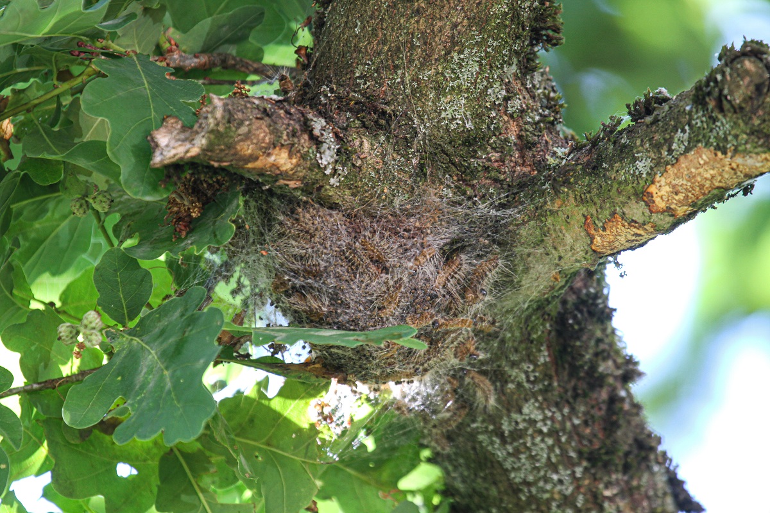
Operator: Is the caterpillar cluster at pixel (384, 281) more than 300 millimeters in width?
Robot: no
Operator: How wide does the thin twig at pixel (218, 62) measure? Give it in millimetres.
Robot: 9
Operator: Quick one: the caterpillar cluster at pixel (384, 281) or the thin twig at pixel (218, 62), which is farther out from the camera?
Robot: thin twig
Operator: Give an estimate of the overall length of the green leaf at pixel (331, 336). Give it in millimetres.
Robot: 99
